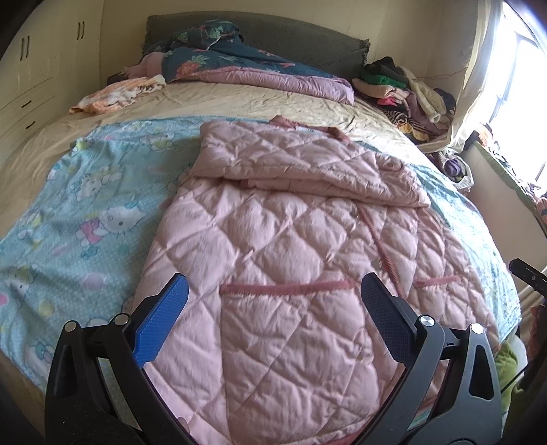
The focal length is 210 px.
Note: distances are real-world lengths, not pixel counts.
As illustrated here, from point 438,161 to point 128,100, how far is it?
6.839ft

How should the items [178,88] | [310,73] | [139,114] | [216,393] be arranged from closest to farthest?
1. [216,393]
2. [139,114]
3. [178,88]
4. [310,73]

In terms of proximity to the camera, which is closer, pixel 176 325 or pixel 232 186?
pixel 176 325

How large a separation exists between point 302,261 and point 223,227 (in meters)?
0.101

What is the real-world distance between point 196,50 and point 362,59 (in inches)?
60.87

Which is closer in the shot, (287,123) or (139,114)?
(287,123)

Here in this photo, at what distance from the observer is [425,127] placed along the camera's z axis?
1.388m

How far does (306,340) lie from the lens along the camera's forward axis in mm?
164

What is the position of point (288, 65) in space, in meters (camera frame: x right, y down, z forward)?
(0.099, -0.963, 1.082)

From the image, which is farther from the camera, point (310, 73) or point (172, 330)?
point (310, 73)

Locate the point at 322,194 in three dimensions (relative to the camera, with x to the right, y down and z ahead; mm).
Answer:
(82, -38, 339)

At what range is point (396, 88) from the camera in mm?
1280

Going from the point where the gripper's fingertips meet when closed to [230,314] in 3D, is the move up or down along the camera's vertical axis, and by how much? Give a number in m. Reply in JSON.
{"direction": "down", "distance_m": 0.052}

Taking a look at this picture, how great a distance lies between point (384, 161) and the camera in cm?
40.5

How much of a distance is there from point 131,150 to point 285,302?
456 mm

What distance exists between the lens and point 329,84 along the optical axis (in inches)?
42.90

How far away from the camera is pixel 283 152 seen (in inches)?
13.21

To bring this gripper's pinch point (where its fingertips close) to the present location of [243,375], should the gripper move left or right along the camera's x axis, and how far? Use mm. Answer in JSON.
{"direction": "left", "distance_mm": 24}

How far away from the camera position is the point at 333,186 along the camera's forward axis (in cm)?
33.4

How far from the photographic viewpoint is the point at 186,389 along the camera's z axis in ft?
0.381

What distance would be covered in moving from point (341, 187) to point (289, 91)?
39.29 inches

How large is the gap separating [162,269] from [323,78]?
1.378 metres

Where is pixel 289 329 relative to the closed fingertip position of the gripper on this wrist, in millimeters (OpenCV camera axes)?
(15, 65, 39)

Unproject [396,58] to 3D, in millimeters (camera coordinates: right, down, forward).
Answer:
(1434, -1864, 1600)

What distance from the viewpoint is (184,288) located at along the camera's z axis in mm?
100

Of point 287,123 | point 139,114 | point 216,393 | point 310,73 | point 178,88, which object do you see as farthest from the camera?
point 310,73

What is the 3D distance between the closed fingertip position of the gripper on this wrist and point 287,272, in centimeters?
8.9
